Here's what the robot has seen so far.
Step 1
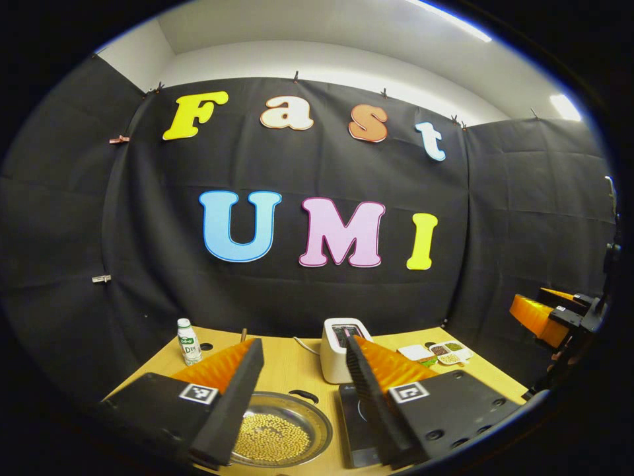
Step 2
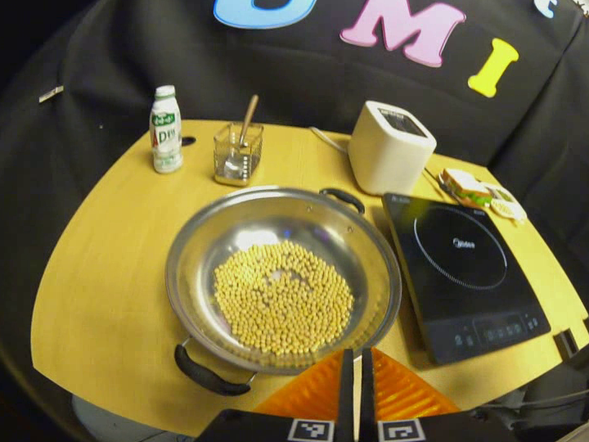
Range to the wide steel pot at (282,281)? 33.2cm.
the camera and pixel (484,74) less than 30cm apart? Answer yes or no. No.
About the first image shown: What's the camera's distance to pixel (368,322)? 90.7cm.
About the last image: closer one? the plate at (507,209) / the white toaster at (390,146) The white toaster.
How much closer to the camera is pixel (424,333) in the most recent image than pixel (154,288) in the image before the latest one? 46.2cm.
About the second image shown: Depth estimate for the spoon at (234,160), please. 46.5cm.
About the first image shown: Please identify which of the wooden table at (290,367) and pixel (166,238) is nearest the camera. The wooden table at (290,367).
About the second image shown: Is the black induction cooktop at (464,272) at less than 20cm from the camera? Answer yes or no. No.
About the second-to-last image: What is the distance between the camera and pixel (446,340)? 65.3cm.
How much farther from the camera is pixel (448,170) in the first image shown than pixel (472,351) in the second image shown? 74.6cm.
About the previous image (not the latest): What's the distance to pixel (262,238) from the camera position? 82.4cm.
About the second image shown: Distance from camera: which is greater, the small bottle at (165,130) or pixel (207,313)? The small bottle at (165,130).
